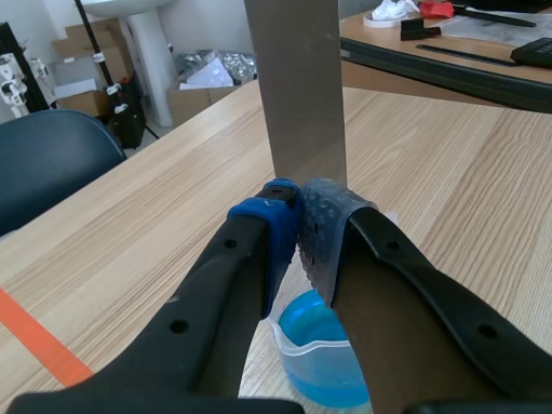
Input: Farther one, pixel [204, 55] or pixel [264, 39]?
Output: pixel [204, 55]
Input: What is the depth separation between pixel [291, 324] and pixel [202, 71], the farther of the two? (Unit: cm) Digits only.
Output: 189.1
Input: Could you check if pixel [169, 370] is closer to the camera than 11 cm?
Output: Yes.
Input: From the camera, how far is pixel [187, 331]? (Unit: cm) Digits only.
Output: 7.0
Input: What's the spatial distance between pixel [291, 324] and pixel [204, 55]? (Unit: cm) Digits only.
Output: 224.2
